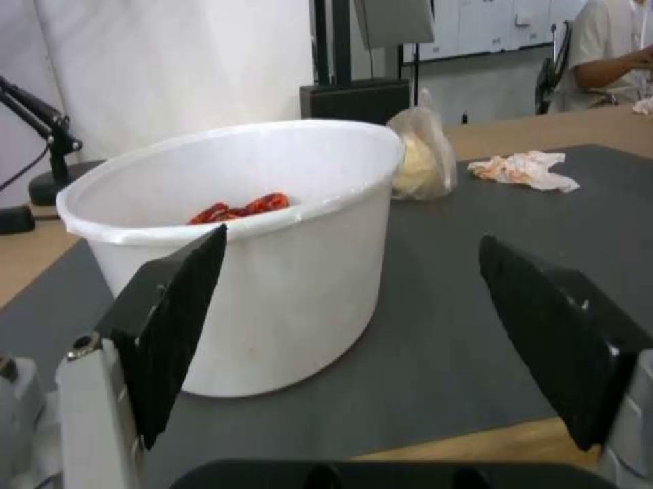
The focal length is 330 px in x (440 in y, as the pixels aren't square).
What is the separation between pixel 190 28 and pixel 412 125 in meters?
0.53

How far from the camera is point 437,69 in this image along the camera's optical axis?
2.84 meters

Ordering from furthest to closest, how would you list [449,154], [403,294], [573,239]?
[449,154]
[573,239]
[403,294]

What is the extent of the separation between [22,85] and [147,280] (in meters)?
0.82

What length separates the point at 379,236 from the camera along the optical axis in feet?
0.67

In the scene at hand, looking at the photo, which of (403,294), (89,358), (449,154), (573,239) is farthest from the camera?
(449,154)

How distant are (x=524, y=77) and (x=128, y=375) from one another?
11.806 feet

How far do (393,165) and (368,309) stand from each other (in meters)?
0.07

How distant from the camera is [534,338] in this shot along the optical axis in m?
0.09

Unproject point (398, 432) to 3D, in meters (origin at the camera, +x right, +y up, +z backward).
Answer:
(0.037, -0.073, -0.170)

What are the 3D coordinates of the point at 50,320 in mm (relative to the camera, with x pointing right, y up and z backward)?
(-218, -44, -258)

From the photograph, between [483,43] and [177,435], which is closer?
[177,435]

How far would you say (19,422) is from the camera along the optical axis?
0.219ft

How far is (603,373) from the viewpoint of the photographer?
6.9 cm

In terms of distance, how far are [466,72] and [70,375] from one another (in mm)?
3298

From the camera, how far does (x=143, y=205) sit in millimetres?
258

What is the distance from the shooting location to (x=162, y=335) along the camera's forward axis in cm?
8.3

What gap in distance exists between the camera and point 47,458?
70 mm

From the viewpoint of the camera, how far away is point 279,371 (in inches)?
7.35

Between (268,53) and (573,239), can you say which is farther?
(268,53)

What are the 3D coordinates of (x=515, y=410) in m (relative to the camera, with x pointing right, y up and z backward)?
(0.101, -0.066, -0.174)

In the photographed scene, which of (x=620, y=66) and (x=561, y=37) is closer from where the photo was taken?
(x=620, y=66)

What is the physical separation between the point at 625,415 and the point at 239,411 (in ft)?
0.56
